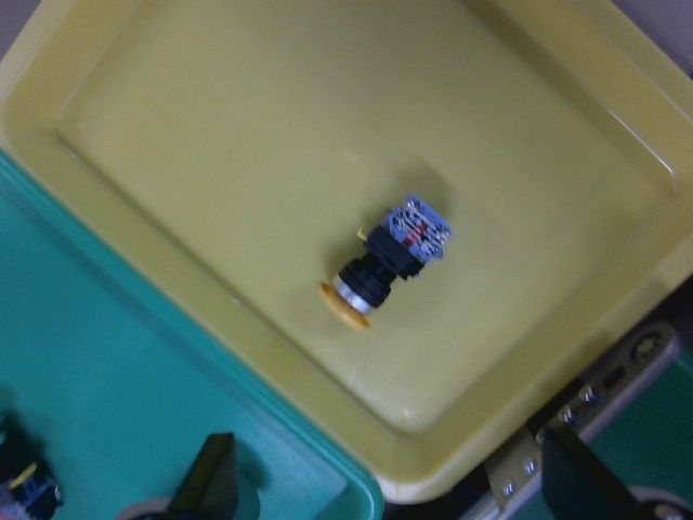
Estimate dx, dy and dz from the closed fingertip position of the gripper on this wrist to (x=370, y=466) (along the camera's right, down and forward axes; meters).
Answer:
(0.001, 0.057, 0.120)

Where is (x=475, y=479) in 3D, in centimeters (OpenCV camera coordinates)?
(7.1, 12.2, 28.0)

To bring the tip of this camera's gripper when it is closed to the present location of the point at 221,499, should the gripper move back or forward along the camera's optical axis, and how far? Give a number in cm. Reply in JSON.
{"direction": "back", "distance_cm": 3.0}

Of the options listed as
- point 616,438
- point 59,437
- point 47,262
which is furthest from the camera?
point 59,437

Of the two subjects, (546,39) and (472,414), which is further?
(472,414)

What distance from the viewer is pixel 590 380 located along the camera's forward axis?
0.241m

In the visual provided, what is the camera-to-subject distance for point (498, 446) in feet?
0.891

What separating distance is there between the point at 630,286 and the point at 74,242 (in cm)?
28.7

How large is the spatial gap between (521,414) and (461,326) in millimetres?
56

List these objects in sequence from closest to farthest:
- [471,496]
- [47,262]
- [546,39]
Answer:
1. [546,39]
2. [471,496]
3. [47,262]

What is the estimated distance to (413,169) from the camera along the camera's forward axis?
27.5cm

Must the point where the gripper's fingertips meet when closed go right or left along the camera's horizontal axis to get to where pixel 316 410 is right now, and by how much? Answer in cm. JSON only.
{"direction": "left", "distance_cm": 3.0}

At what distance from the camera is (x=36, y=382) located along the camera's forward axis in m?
0.316

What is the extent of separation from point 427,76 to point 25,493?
345 millimetres

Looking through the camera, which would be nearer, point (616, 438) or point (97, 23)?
point (616, 438)

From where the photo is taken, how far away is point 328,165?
0.279 m

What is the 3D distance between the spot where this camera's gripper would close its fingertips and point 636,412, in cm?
12.8

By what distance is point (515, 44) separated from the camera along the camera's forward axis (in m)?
0.258

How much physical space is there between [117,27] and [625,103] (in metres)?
0.270

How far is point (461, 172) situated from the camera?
27.3cm

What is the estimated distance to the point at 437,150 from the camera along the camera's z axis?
0.892ft

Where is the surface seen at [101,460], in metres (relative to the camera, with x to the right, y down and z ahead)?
(-0.159, 0.129, 0.322)

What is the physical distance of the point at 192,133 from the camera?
28.2 centimetres

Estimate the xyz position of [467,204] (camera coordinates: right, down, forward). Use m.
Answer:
(0.065, -0.031, 0.276)

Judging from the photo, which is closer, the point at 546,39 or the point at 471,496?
the point at 546,39

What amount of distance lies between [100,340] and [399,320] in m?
0.181
